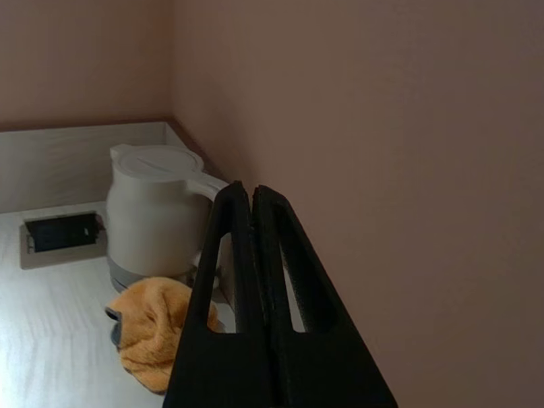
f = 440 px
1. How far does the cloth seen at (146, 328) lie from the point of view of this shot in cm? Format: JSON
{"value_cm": 49.0}
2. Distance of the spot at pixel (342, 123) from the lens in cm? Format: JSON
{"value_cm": 37.5}
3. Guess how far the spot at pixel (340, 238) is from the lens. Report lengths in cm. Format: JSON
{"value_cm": 39.7}
